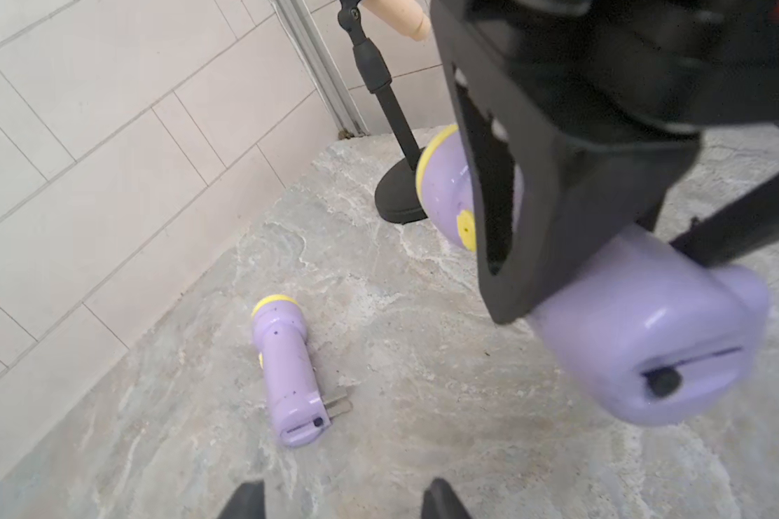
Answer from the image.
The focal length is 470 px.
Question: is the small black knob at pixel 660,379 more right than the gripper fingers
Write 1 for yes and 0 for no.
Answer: 1

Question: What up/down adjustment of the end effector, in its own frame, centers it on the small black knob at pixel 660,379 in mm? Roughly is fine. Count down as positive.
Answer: -15

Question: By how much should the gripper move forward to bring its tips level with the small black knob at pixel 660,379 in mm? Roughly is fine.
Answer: 15

